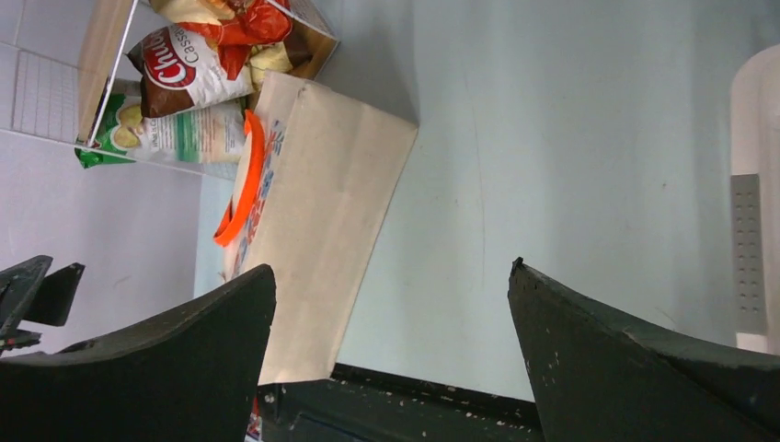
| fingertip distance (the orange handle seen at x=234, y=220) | 0.430 m |
